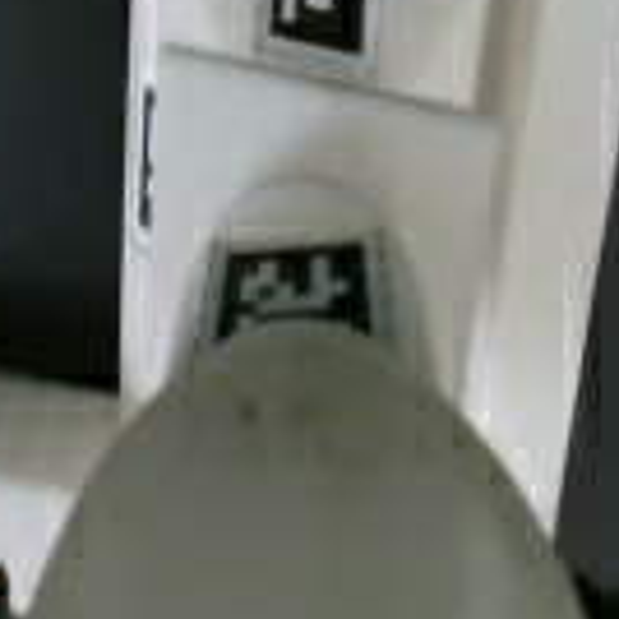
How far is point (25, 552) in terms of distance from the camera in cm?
17.4

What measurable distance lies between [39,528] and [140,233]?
4.7 cm

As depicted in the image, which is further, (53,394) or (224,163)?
(53,394)

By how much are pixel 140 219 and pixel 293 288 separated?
0.087 metres

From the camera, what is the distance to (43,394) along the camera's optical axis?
195 mm

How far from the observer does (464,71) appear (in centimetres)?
16.9

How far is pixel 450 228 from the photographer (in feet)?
0.413

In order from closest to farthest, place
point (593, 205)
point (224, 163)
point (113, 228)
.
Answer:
point (224, 163), point (593, 205), point (113, 228)

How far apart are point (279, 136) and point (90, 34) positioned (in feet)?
0.256

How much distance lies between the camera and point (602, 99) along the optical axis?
0.157m

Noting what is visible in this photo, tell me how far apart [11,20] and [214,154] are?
8.3cm

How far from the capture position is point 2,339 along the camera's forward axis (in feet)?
0.635

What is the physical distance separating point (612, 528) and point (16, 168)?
0.172m

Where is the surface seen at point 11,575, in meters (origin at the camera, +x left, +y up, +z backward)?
(0.073, -0.037, -0.175)

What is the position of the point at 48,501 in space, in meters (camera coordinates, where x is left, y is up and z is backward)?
(0.063, -0.026, -0.173)

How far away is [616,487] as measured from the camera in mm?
213

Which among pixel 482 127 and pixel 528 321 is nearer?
pixel 482 127

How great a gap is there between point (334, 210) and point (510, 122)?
0.205 ft

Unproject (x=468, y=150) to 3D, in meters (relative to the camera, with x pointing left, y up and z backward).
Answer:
(-0.026, 0.015, -0.123)

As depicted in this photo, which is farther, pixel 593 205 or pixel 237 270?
pixel 593 205

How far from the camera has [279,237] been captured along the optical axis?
0.118m

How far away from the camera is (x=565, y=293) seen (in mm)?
166

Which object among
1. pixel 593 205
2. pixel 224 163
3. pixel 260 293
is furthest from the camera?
pixel 593 205
